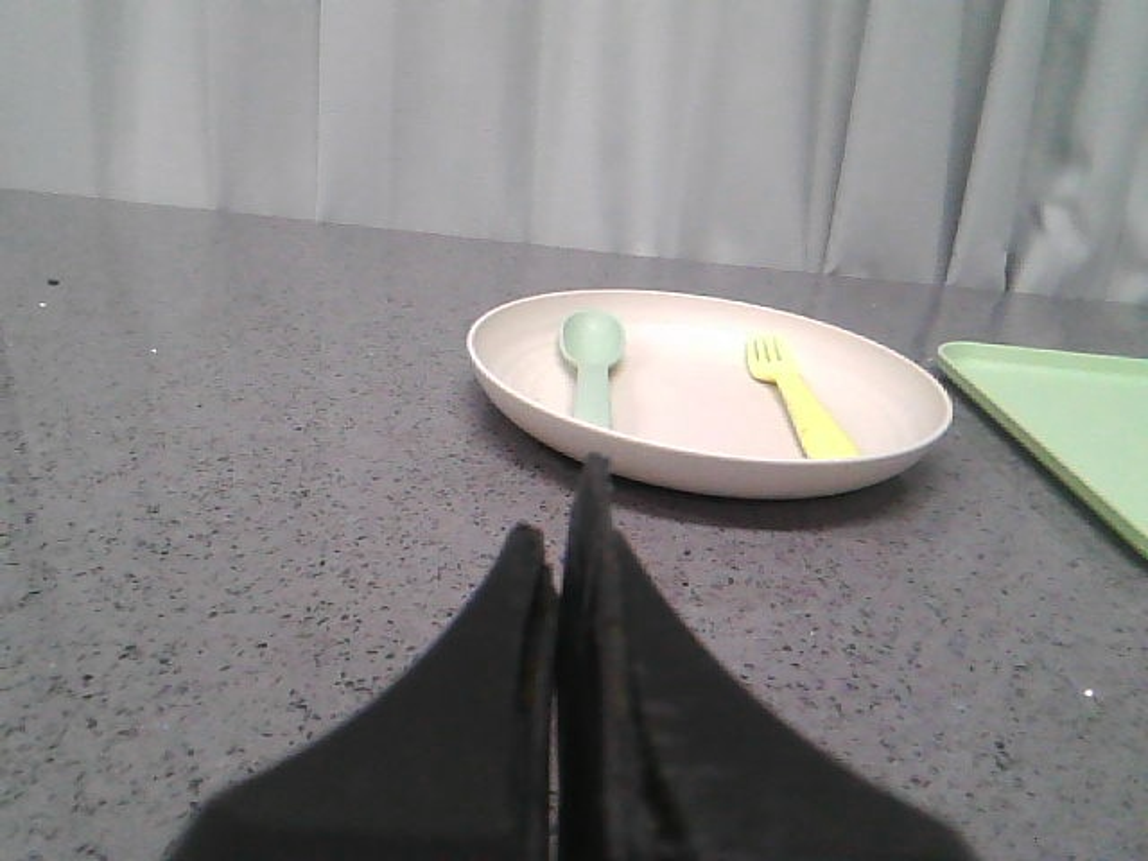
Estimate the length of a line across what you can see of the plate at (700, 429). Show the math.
True size: about 20.6 cm
Edges: (471, 356), (940, 434)
Size in the image = sqrt((940 - 471)^2 + (434 - 356)^2) = 475 px
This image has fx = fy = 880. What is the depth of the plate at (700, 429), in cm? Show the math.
Distance from the camera = focal length * true size / size in the image = 880 * 20.6 / 475 = 38.2 cm
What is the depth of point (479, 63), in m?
0.702
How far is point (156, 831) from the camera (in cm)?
18.7
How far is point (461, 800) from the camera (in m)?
0.059
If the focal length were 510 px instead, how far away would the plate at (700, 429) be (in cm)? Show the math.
Distance from the camera = focal length * true size / size in the image = 510 * 20.6 / 475 = 22.1 cm
